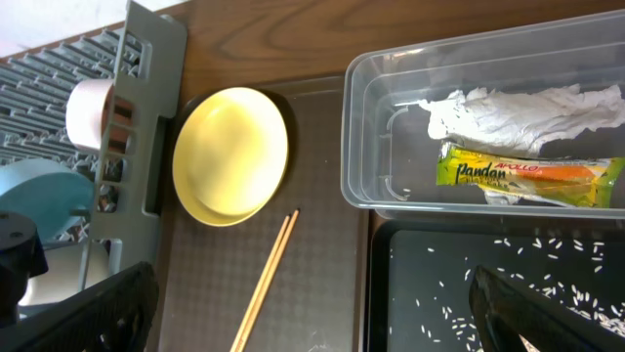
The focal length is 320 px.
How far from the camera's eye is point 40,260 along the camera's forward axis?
0.324 m

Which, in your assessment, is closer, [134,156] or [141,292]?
[141,292]

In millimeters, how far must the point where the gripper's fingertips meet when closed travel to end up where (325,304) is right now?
271

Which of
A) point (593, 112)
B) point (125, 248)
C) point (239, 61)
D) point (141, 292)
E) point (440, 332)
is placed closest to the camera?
point (141, 292)

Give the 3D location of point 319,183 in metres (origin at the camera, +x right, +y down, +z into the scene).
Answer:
(0.012, 0.010, 0.374)

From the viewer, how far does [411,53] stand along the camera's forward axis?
25.6 cm

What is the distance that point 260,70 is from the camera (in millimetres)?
442

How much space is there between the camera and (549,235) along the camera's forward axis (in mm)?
277

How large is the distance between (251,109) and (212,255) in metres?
0.202

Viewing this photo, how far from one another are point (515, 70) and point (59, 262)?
1.743 ft

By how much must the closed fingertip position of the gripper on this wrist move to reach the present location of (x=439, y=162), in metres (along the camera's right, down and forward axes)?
(0.124, -0.046, 0.205)

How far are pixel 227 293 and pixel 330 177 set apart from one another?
7.72 inches

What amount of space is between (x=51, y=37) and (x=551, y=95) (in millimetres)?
915

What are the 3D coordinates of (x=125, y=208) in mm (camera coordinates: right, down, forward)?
(-247, 46, 422)

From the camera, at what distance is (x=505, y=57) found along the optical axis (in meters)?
0.263

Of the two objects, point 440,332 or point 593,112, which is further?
point 440,332

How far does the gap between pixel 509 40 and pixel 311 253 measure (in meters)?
0.275

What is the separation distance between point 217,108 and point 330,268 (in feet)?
0.891

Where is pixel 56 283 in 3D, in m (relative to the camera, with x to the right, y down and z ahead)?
(-0.297, 0.127, 0.368)

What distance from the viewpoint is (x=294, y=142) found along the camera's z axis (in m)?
0.397

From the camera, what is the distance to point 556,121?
10.49 inches

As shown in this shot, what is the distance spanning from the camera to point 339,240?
0.352 m

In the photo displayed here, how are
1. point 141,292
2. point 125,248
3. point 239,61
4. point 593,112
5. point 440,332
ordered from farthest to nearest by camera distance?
point 239,61
point 125,248
point 440,332
point 593,112
point 141,292

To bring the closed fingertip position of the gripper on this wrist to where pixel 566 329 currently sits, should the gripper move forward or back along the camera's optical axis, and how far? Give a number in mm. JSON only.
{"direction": "back", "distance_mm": 34}

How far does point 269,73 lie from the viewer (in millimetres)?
434

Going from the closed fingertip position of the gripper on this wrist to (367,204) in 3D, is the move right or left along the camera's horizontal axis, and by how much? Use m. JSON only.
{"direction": "right", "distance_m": 0.045}

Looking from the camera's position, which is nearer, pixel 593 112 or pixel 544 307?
pixel 544 307
